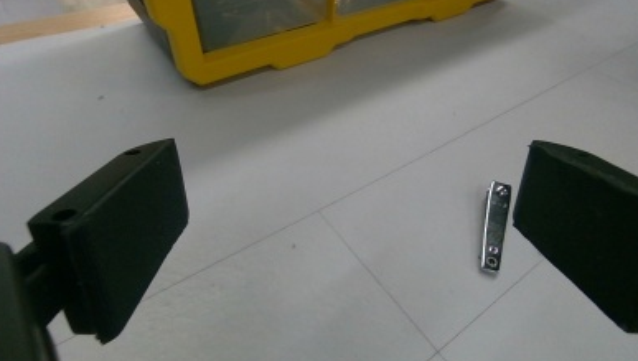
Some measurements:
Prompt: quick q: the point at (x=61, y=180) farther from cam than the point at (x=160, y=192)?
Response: Yes.

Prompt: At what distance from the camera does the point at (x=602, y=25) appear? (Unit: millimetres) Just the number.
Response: 394

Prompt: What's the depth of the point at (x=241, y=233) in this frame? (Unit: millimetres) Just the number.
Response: 190

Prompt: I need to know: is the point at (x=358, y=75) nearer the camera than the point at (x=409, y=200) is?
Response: No.

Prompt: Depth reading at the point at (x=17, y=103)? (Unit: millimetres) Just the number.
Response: 262

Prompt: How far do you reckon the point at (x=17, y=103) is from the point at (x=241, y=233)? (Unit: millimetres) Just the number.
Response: 208

